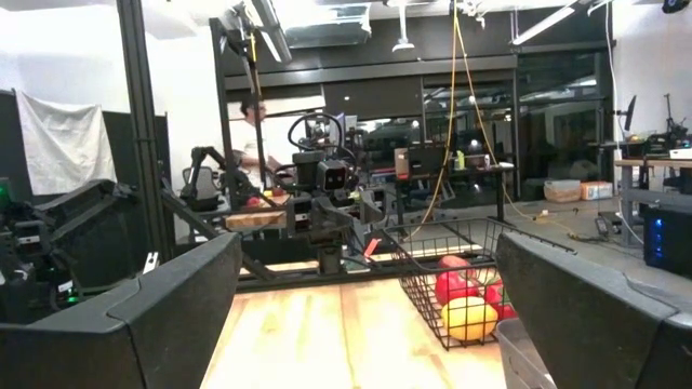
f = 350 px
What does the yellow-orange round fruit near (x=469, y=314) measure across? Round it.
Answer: Approx. 0.07 m
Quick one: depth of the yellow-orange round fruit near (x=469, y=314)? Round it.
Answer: Approx. 0.49 m
